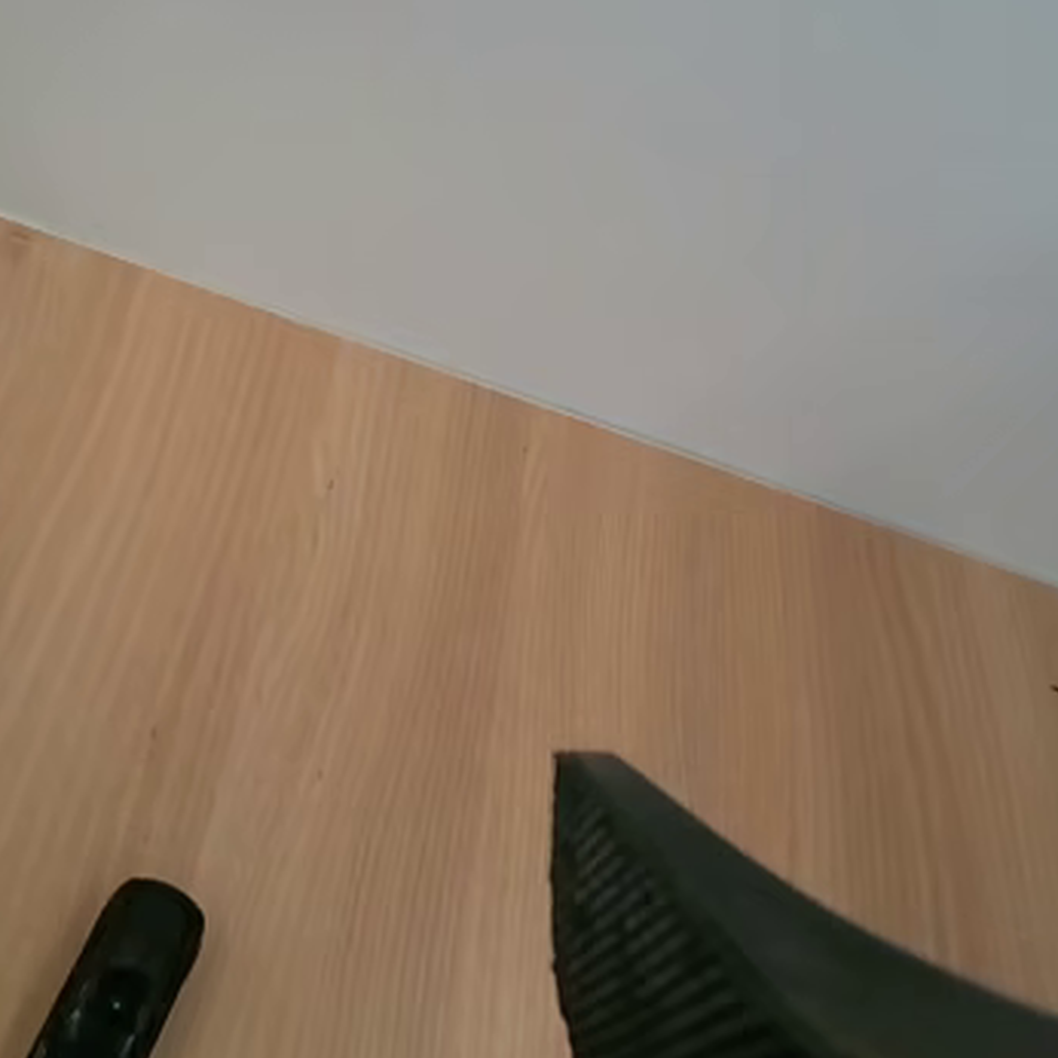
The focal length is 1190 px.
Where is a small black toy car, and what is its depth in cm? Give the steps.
Position in the image: (96, 1038)
Opposite edges: (58, 994), (154, 1042)
Size in the image = √((154 - 58)² + (1042 - 994)²) = 107 px
Actual size ≈ 2.7 cm
Depth = focal length · actual size / size in the image = 1190 · 2.7 / 107 = 30.0 cm
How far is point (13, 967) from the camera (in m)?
0.311
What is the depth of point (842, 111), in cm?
36.3
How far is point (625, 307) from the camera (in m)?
0.439
